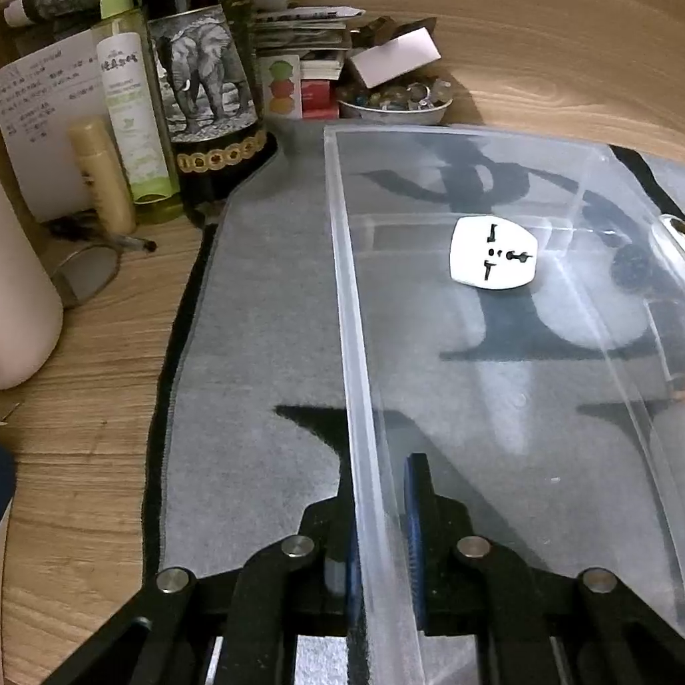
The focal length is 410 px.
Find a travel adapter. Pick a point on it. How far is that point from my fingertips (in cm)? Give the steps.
Where the fingertips would meet: pixel (387, 471), depth ≈ 13.1 cm
Travel adapter: pixel (495, 252), depth ≈ 19.3 cm
Ahead = object depth - fingertip depth = 19.3 - 13.1 = 6.2 cm
Right of the fingertips ≈ 5.4 cm
Down from the fingertips ≈ -9.1 cm
Distance = √(ahead² + right² + down²) = √(6.2² + 5.4² + (-9.1)²) = 12.3 cm
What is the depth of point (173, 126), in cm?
19.5
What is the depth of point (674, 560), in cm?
14.0
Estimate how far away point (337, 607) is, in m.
0.065
